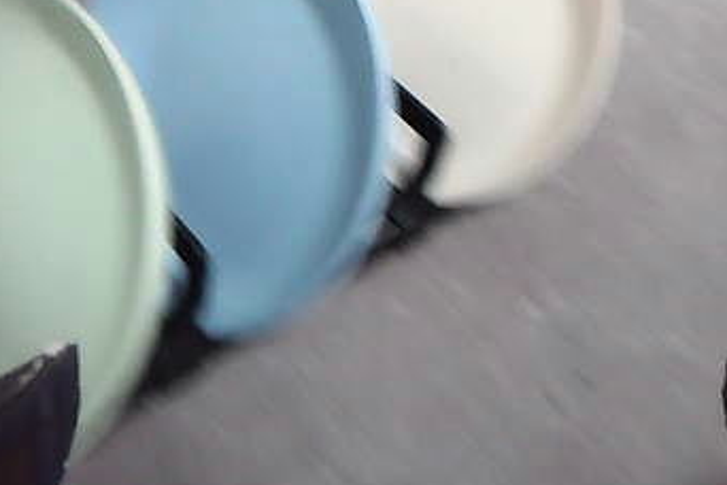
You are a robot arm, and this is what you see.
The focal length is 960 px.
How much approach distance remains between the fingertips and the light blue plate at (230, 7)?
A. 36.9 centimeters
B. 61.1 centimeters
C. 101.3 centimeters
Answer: A
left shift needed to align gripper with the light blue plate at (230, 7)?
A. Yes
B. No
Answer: A
